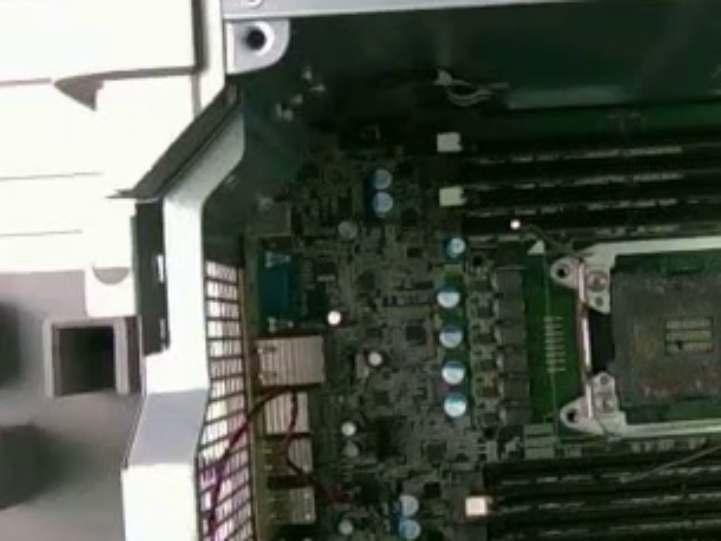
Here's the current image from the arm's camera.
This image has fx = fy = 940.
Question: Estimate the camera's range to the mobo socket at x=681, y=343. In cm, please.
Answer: around 34.8 cm

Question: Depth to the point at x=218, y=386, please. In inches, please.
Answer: around 11.7 in

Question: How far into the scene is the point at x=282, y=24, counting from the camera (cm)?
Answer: around 22.2 cm

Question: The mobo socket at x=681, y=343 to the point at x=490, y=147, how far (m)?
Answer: around 0.105 m

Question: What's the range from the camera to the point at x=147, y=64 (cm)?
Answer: around 22.1 cm

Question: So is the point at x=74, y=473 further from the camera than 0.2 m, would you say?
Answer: yes

